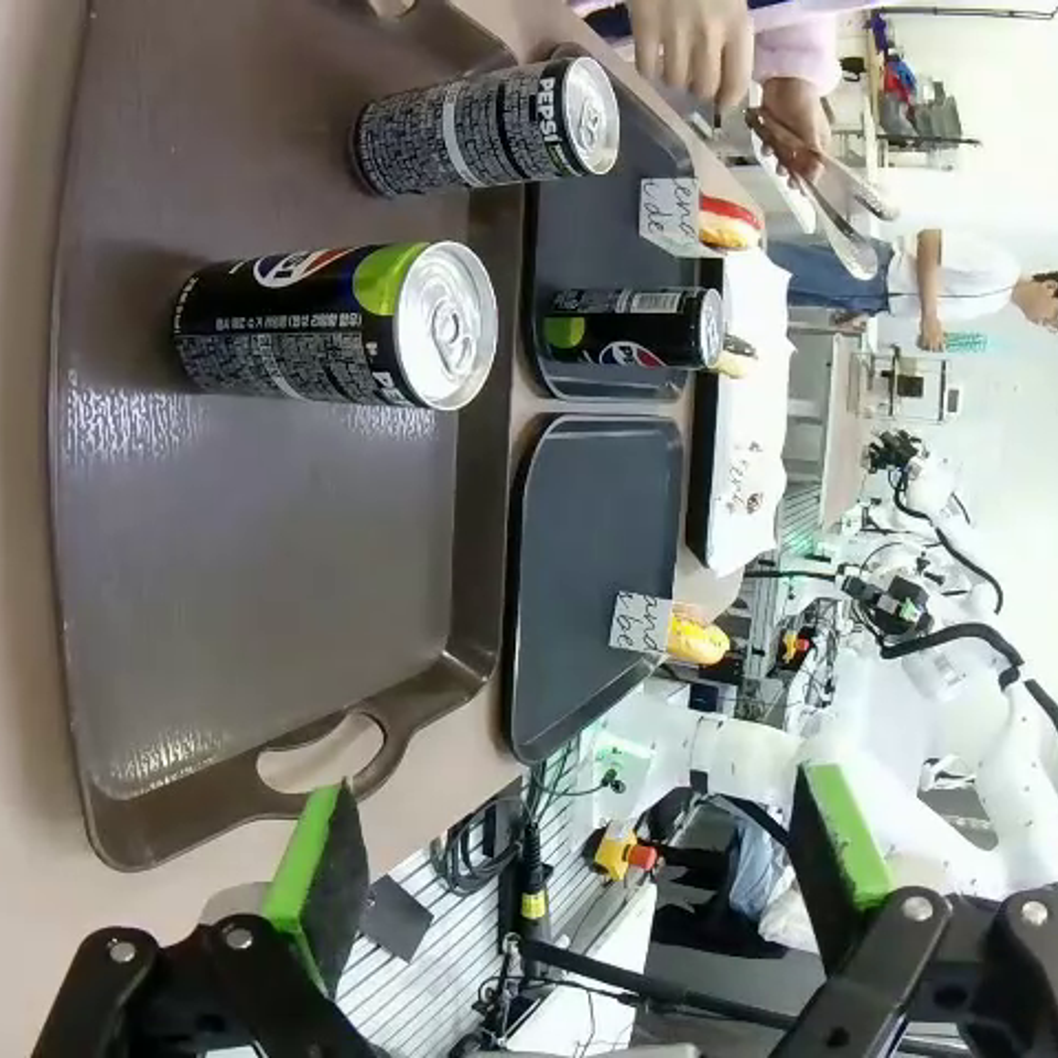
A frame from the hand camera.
Set the gripper width for one of the cans: how wide is it? [metres] Answer in JSON. -> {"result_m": 0.048}
How far into the scene is the cans, counting from the camera? [metres] Answer in JSON. -> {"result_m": 0.224}
